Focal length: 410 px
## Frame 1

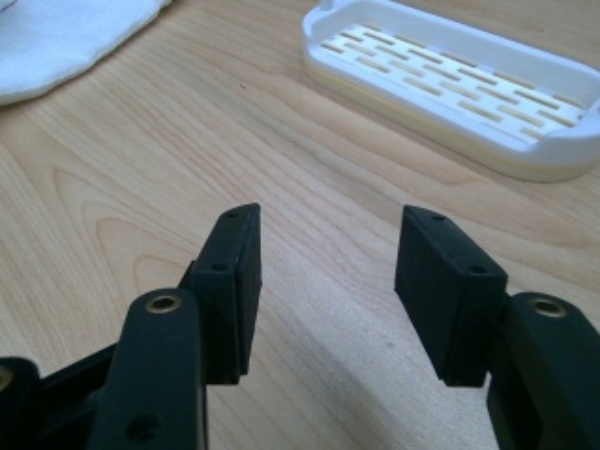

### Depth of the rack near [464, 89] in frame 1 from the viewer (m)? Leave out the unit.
0.205

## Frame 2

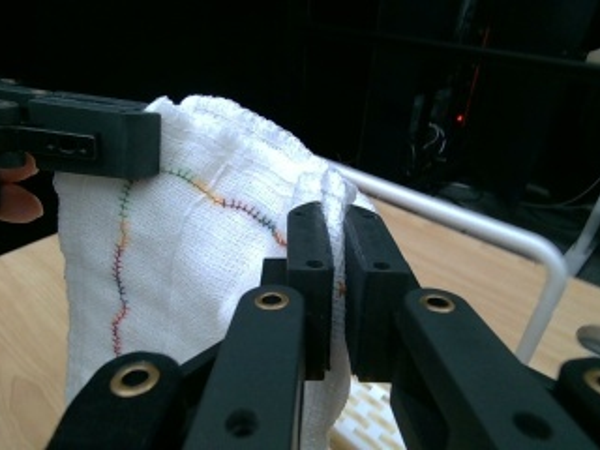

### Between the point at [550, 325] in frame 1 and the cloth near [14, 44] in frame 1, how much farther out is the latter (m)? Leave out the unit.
0.200

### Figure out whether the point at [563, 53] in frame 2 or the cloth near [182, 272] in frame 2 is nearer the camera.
cloth near [182, 272] in frame 2

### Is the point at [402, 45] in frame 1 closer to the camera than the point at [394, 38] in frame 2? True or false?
True.

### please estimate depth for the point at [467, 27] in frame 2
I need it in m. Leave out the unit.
1.762

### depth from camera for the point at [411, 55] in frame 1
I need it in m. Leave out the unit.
0.227

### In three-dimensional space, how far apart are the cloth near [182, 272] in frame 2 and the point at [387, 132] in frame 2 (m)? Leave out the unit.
1.492

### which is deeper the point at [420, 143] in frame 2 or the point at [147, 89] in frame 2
point at [420, 143] in frame 2

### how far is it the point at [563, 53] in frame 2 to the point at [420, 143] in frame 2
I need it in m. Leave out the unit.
0.623

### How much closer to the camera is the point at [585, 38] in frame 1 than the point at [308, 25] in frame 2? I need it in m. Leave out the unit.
1.099

